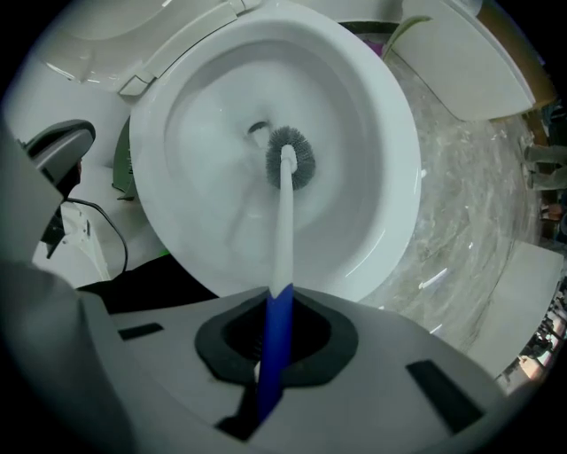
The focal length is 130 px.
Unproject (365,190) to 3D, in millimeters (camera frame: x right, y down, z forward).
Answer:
(77, -31, 112)

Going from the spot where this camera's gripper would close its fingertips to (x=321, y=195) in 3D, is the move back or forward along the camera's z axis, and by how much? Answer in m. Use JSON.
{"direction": "forward", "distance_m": 0.105}

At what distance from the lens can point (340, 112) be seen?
0.144 metres

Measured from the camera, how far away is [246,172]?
29.0 cm

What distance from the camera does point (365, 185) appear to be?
0.113m

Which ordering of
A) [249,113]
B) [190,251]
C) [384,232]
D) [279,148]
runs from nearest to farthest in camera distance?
[384,232] → [190,251] → [279,148] → [249,113]

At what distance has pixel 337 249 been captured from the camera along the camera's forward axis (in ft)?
0.396

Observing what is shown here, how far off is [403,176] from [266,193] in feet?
0.756

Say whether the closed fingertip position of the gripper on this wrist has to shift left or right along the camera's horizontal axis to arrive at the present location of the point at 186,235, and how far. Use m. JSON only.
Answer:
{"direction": "left", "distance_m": 0.108}

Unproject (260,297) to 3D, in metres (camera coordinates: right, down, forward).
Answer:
(-0.015, 0.051, 0.085)

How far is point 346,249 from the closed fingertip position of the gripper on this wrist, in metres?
0.069

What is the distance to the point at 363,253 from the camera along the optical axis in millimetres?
95

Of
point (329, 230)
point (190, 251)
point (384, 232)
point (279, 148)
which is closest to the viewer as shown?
point (384, 232)

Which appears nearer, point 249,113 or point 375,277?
point 375,277

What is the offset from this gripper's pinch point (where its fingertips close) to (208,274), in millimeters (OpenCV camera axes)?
(-72, 1, 20)

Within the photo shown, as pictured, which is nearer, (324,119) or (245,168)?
(324,119)

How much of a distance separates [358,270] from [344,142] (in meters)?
0.167

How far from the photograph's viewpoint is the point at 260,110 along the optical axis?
11.25 inches

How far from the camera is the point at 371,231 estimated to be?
0.093 metres

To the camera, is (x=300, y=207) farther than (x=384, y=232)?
Yes

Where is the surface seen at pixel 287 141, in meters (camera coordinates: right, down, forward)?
(0.008, -0.136, 0.201)

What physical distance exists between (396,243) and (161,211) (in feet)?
0.814

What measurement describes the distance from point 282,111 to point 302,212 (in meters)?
0.243

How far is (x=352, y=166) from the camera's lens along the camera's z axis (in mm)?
149

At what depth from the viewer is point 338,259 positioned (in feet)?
0.356

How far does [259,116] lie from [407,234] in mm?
406

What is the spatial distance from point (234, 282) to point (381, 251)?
0.137m
